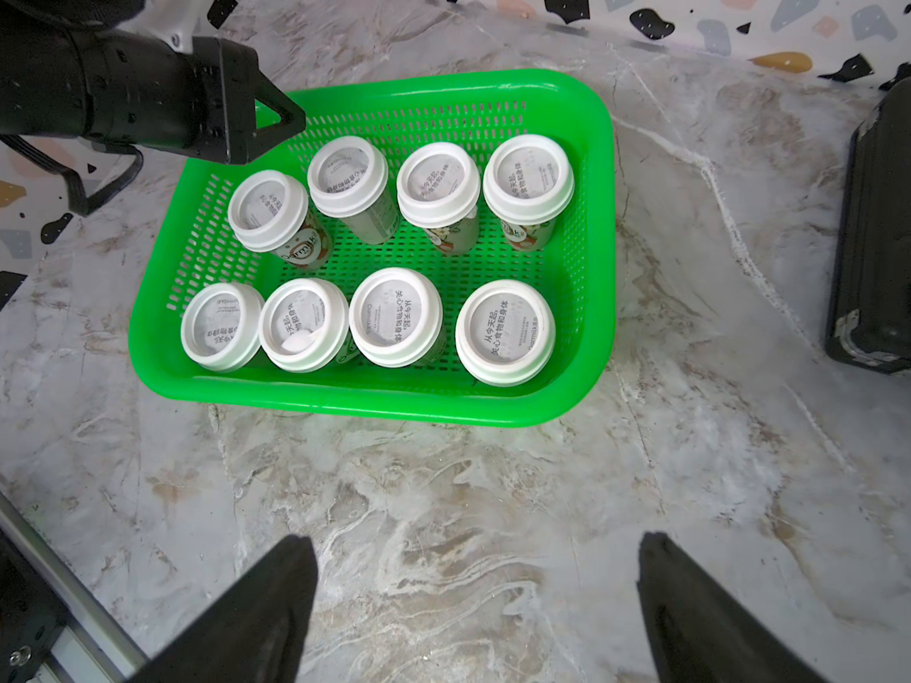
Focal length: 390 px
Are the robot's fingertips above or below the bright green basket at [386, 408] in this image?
In the image, the robot's fingertips are below the bright green basket at [386, 408].
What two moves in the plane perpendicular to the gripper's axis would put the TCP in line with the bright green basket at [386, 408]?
Go 6.0 centimeters to the left and 7.0 centimeters down.
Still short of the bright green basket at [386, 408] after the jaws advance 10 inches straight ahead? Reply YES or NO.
NO
